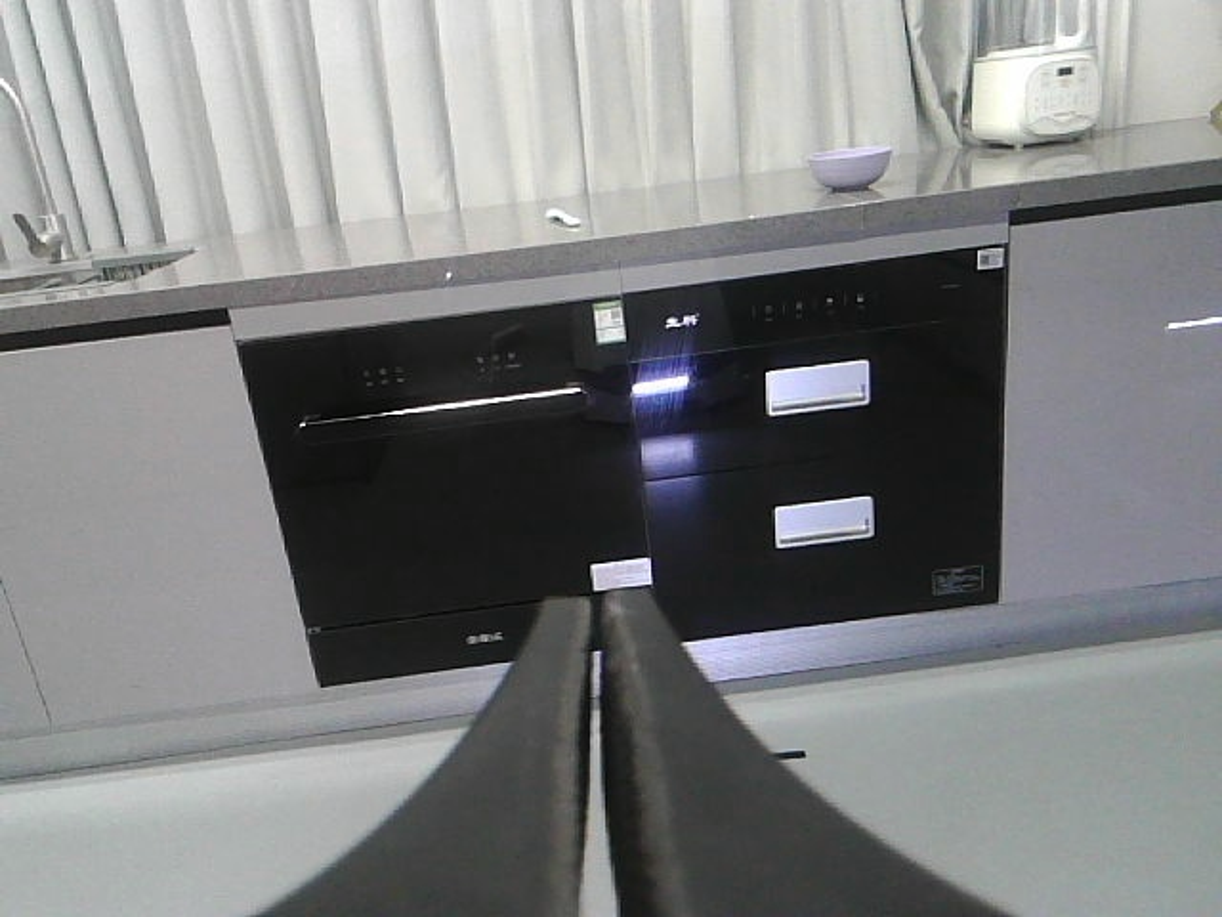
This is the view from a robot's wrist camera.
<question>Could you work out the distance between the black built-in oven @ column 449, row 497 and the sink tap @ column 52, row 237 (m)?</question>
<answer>0.969 metres.</answer>
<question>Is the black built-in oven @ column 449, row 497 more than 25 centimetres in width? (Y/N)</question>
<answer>Y.</answer>
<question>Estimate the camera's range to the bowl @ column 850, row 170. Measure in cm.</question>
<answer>149.2 centimetres.</answer>
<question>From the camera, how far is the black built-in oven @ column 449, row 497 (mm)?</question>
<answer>1521 millimetres.</answer>
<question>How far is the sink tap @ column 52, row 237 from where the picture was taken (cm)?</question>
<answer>181.8 centimetres.</answer>
